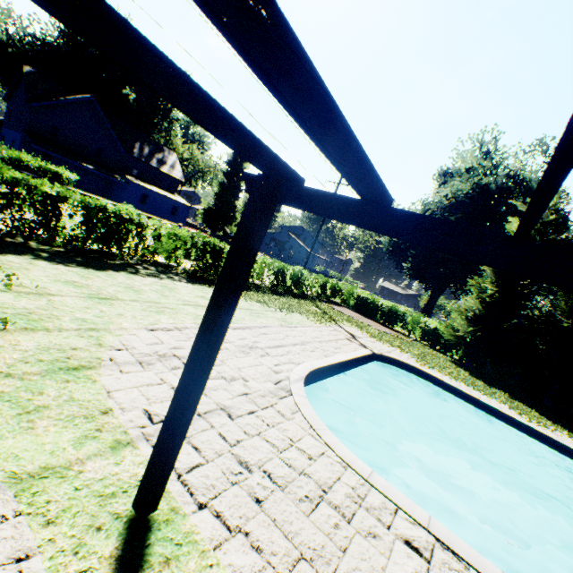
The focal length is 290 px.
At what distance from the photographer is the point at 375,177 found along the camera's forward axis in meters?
1.70

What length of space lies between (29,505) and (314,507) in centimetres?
267

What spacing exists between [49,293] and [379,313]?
73.8 ft

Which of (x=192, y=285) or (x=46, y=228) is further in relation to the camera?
(x=192, y=285)

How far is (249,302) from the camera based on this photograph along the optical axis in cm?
1216

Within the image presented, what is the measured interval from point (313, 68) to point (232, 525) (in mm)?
3511

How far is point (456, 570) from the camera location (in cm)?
321

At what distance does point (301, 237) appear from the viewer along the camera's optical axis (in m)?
74.4

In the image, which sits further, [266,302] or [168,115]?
[168,115]

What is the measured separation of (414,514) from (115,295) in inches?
287

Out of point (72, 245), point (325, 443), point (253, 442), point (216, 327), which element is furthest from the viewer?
point (72, 245)

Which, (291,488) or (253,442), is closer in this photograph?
(291,488)

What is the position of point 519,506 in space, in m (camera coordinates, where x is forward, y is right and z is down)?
(10.27, 8.36, 7.88)

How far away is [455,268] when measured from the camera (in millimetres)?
32906

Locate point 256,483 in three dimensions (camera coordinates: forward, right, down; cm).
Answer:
(327, -34, 225)

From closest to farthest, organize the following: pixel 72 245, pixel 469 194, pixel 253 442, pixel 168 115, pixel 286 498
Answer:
pixel 286 498
pixel 253 442
pixel 72 245
pixel 469 194
pixel 168 115

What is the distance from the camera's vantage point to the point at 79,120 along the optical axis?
35.9 metres

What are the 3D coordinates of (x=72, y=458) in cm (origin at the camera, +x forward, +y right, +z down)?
(272, -202, 163)

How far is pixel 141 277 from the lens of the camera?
9430 millimetres

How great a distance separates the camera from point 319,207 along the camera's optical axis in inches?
75.7

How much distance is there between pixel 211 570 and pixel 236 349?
4.56 meters

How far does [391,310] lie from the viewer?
23828 mm

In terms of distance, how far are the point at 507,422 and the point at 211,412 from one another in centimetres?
1225
